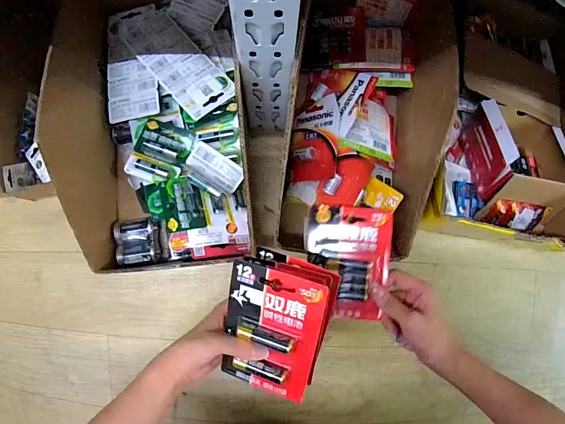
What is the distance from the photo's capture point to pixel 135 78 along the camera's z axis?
17.58 inches

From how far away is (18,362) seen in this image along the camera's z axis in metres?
0.463

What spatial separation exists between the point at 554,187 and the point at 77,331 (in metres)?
0.760

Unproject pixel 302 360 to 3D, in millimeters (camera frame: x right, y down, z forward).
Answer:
(17, 122, 276)

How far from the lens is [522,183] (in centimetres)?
42.2

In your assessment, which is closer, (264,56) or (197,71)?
(264,56)

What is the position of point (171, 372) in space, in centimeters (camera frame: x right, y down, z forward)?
(-10.5, 14.5, 29.3)

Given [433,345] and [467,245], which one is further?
[467,245]

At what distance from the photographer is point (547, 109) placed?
44.5 centimetres

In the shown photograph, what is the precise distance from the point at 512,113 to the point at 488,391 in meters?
0.398

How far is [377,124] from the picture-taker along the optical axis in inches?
18.26

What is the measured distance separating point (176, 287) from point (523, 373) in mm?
610

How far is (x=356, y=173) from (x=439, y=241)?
0.187m

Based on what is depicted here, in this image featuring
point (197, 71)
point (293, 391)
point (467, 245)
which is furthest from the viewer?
point (467, 245)

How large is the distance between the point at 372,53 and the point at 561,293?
0.537 metres

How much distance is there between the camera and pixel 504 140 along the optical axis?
1.271ft

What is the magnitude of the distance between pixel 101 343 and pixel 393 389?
458mm

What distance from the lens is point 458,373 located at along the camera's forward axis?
11.45 inches

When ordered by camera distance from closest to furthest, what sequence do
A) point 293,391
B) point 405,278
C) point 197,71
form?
point 293,391
point 405,278
point 197,71

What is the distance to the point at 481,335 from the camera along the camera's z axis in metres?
0.488

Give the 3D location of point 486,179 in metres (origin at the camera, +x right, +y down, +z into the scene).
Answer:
(0.283, -0.057, 0.438)

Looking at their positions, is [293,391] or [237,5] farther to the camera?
[293,391]

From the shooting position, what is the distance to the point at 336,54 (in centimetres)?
48.2
